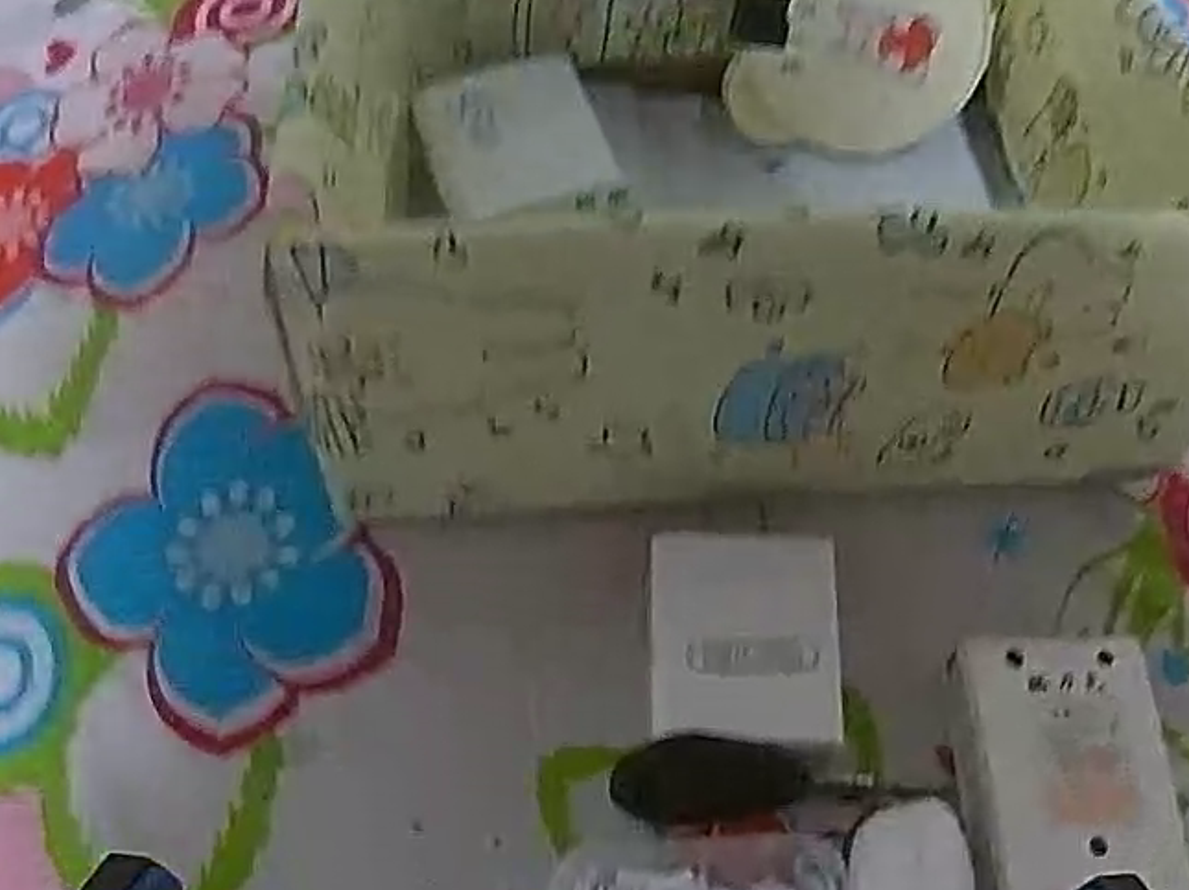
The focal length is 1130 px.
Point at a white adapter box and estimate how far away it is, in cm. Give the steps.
Pixel: (745, 642)
Edges: (647, 641), (839, 641)
Size in pixels = 839 − 647 = 192 px
Actual size ≈ 3.9 cm
Distance from the camera = focal length × actual size / size in pixels = 1130 × 3.9 / 192 = 23.0 cm
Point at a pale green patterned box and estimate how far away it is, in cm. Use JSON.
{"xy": [751, 356], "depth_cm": 20.7}
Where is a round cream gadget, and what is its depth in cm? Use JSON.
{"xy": [852, 34], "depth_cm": 28.4}
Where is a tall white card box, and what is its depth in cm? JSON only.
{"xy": [1062, 767], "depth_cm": 22.0}
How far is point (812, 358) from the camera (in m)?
0.21
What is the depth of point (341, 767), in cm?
23.7
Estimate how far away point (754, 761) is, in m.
0.22
